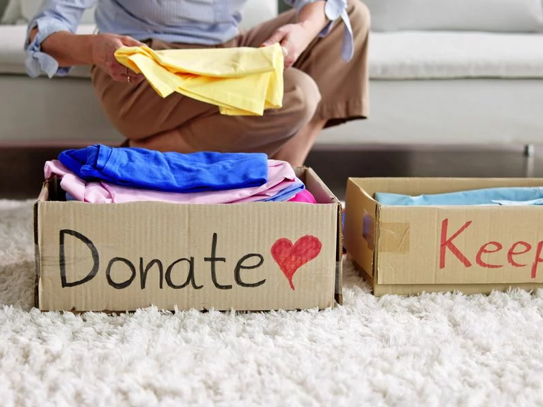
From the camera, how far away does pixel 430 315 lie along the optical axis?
1083 mm

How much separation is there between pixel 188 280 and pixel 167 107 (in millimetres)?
528

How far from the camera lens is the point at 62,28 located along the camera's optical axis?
1.43m

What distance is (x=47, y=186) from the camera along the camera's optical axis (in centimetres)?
112

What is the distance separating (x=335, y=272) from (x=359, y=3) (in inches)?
28.6

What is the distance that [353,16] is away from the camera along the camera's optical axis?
1607mm

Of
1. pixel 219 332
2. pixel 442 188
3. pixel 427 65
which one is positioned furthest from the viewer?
pixel 427 65

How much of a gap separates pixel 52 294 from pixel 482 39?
1326 mm

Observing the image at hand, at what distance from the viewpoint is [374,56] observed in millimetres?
1850

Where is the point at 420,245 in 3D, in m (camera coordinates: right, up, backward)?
(0.21, -0.06, -1.14)

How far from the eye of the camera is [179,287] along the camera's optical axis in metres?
1.07

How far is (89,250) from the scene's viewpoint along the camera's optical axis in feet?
3.44

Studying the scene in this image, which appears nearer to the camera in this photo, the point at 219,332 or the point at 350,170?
the point at 219,332

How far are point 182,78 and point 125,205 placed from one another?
0.97ft

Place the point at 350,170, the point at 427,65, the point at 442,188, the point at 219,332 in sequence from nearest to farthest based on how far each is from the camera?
1. the point at 219,332
2. the point at 442,188
3. the point at 427,65
4. the point at 350,170

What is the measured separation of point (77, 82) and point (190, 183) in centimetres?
89

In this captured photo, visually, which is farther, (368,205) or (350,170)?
(350,170)

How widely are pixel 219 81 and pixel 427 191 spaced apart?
400 millimetres

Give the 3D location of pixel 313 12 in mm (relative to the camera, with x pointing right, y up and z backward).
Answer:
(76, 349, -1488)

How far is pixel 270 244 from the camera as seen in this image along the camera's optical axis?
3.48 feet

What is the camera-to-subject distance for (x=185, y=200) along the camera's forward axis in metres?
1.10

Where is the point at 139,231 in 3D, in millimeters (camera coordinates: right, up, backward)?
(-167, -36, -1045)

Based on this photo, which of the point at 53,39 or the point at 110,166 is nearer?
the point at 110,166
